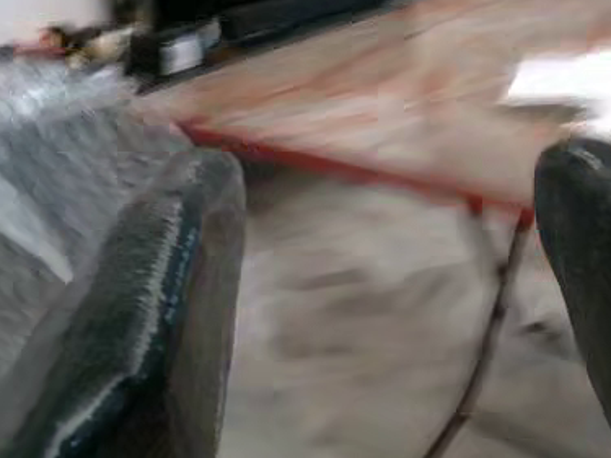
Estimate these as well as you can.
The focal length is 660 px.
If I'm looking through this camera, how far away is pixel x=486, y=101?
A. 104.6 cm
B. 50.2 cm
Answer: B
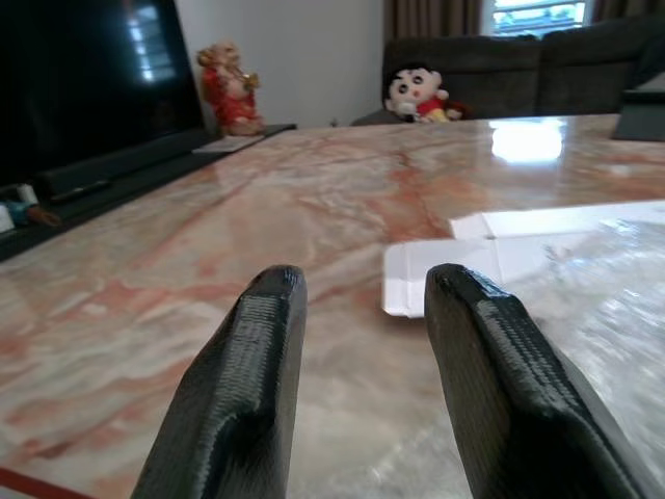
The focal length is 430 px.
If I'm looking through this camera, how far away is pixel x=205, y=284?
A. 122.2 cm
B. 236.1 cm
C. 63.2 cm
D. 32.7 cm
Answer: D
